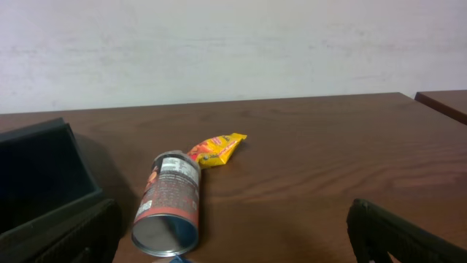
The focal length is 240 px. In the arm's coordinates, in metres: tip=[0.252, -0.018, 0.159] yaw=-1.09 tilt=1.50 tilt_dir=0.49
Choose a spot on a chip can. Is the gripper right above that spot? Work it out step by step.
Chip can: at (164, 232)
Going straight down, the gripper lands: below the picture
Offset right in the picture ≈ -0.072 m
Offset up in the picture ≈ 0.089 m
Picture right, in the arm's axes = (cos(yaw), sin(yaw)) = (cos(-1.09), sin(-1.09)) = (0.462, -0.887)
Picture up, in the arm's axes = (-sin(yaw), cos(yaw)) = (0.887, 0.462)
Move = offset right × picture right + offset up × picture up = -0.072 × (0.462, -0.887) + 0.089 × (0.887, 0.462) = (0.046, 0.105) m
Target = tip + move = (0.252, -0.018) + (0.046, 0.105) = (0.298, 0.087) m
Distance to move = √(0.046² + 0.105²) = 0.115 m
Lined up (within 0.02 m)? 0.115 ≥ 0.02, so no
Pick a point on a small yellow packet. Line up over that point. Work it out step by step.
Small yellow packet: at (211, 153)
Going straight down, the gripper lands: below the picture
Offset right in the picture ≈ -0.039 m
Offset up in the picture ≈ 0.246 m
Picture right, in the arm's axes = (cos(yaw), sin(yaw)) = (cos(-1.09), sin(-1.09)) = (0.462, -0.887)
Picture up, in the arm's axes = (-sin(yaw), cos(yaw)) = (0.887, 0.462)
Move = offset right × picture right + offset up × picture up = -0.039 × (0.462, -0.887) + 0.246 × (0.887, 0.462) = (0.200, 0.148) m
Target = tip + move = (0.252, -0.018) + (0.200, 0.148) = (0.452, 0.130) m
Distance to move = √(0.200² + 0.148²) = 0.249 m
Already lined up (within 0.02 m)? 0.249 ≥ 0.02, so no
